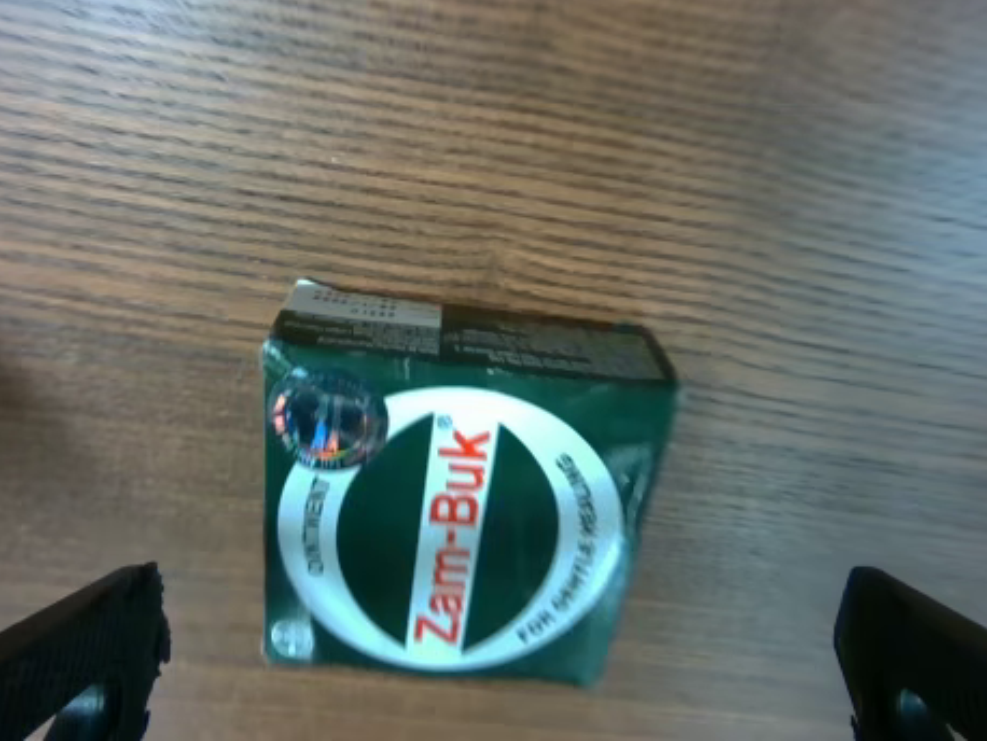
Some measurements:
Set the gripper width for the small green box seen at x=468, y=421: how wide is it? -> 5.9 cm
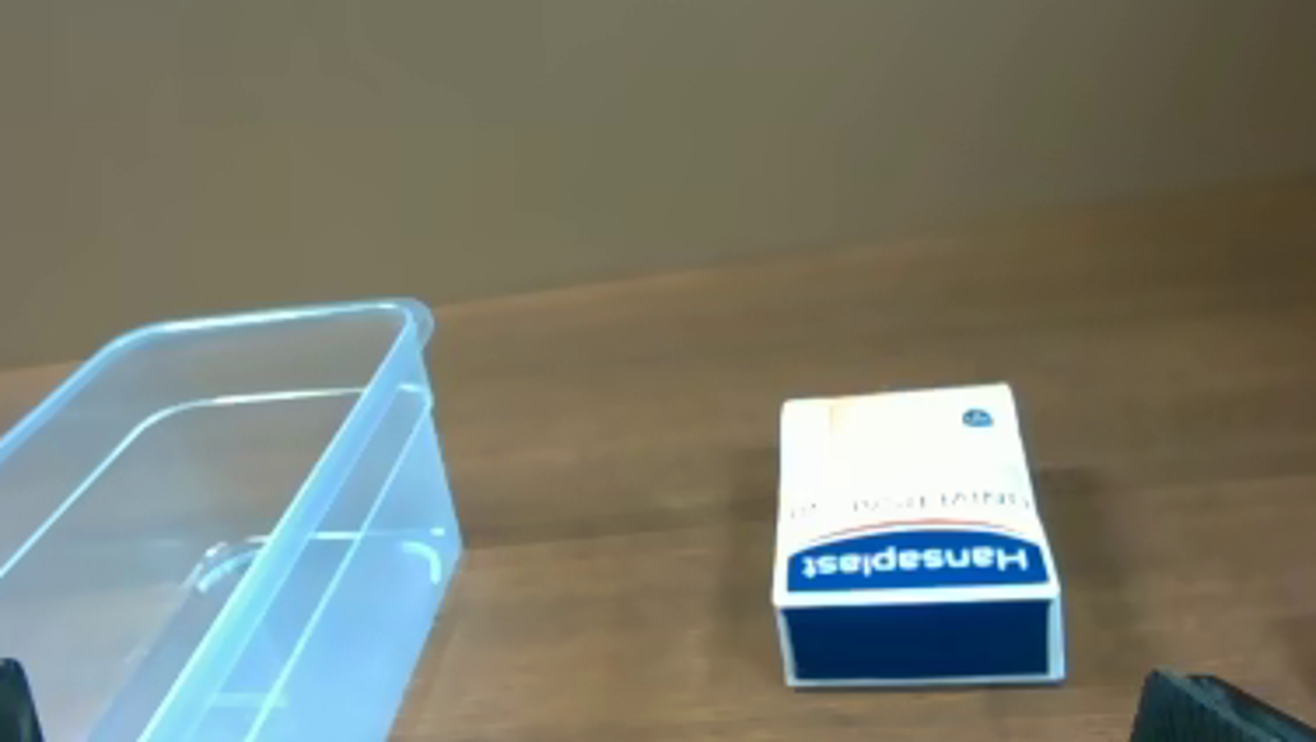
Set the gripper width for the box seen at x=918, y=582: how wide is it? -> 7.6 cm
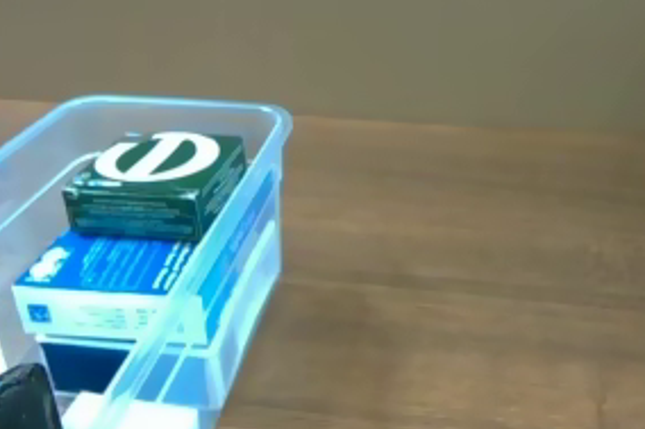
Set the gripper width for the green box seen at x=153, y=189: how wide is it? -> 7.2 cm
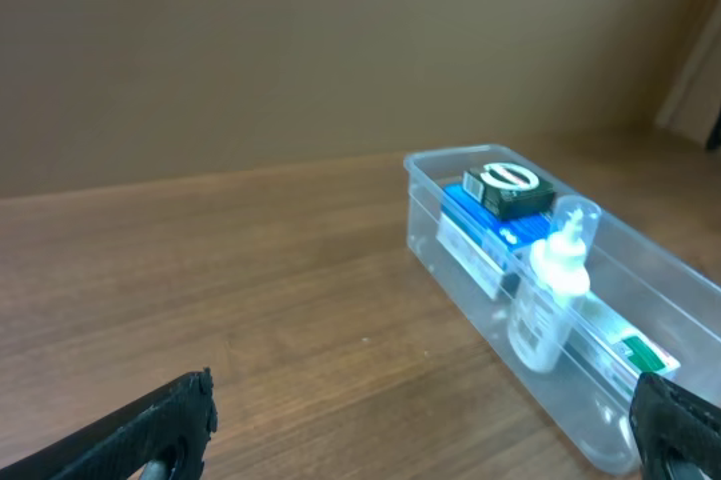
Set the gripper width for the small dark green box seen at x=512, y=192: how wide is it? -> 7.7 cm
